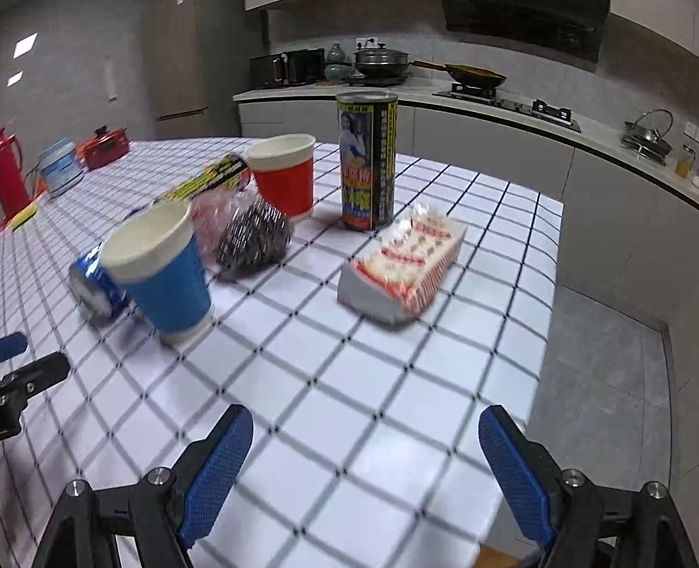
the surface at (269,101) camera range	183.0 cm
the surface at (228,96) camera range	198.6 cm
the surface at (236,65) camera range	192.3 cm
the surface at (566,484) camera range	5.8 cm
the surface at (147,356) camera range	20.8 cm
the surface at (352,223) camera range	31.3 cm
